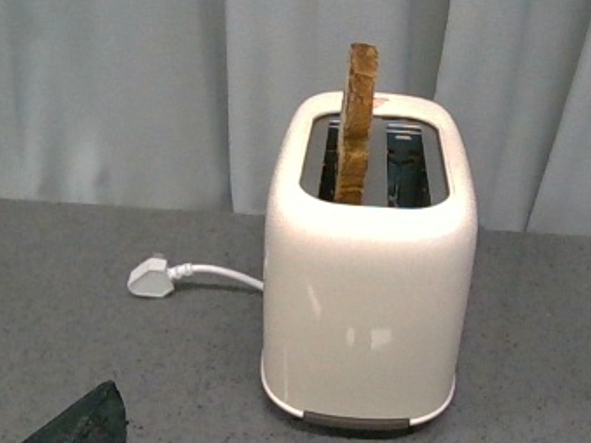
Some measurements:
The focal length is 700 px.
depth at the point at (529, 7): 24.1 in
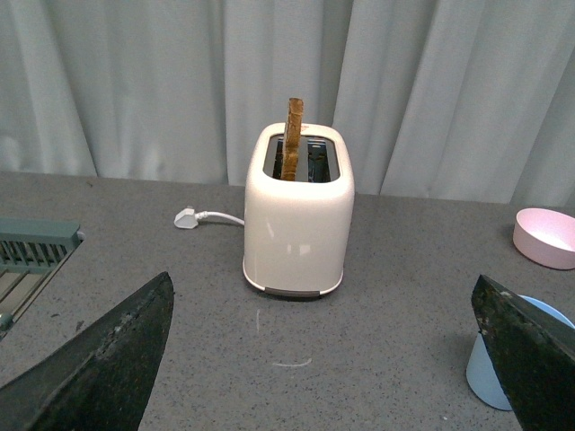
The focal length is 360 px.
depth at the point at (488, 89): 23.4 in
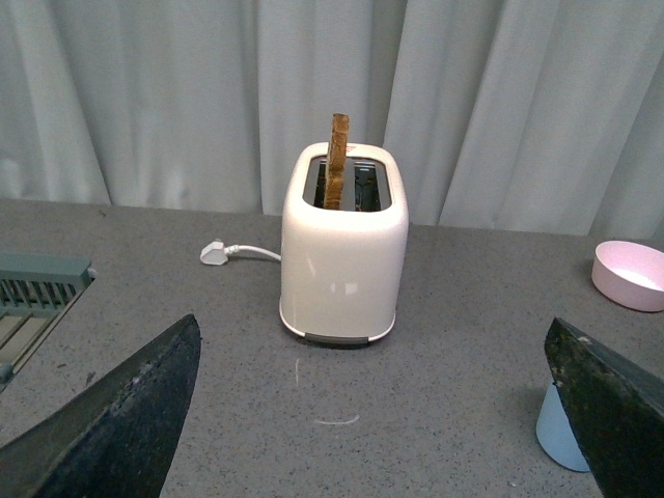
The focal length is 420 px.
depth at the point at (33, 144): 26.6 in
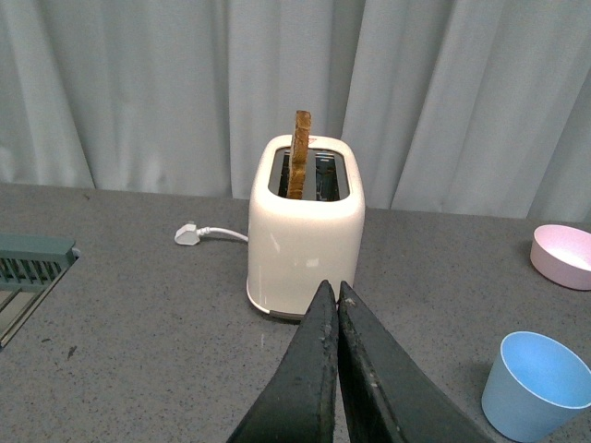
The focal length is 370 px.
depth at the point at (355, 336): 3.0 in
